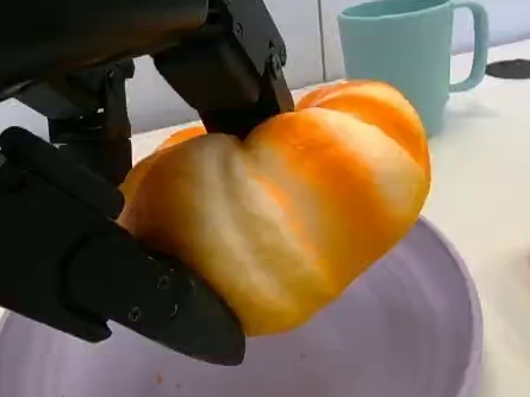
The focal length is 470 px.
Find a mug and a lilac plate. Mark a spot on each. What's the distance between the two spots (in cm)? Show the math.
Mug: at (394, 38), depth ≈ 32.7 cm
Lilac plate: at (387, 359), depth ≈ 18.9 cm
Gap across the image ≈ 17.2 cm
Depth gap = 32.7 - 18.9 = 13.8 cm
Distance = √(gap across the image² + depth gap²) = √(17.2² + 13.8²) = 22.1 cm
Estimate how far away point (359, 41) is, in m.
0.34
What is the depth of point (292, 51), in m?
0.51
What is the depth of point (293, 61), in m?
0.52
